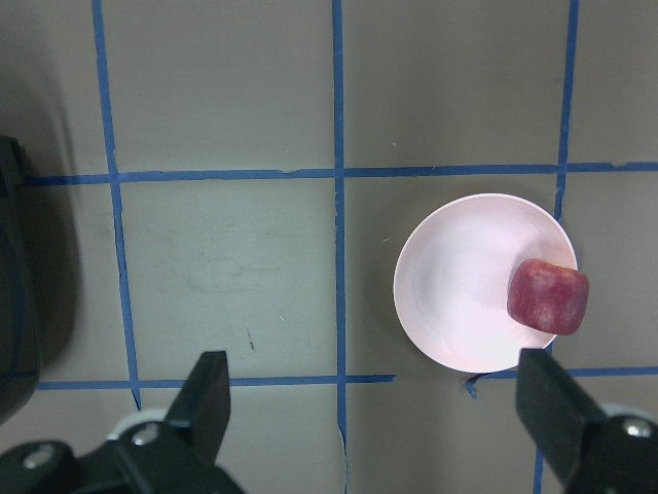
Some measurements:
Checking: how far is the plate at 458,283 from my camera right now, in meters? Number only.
0.537
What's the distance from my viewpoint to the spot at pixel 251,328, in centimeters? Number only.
54.6
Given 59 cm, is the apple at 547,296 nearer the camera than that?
yes
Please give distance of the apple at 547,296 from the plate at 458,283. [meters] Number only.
0.098
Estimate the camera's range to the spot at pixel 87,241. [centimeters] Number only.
52.3
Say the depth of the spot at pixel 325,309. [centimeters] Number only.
54.4
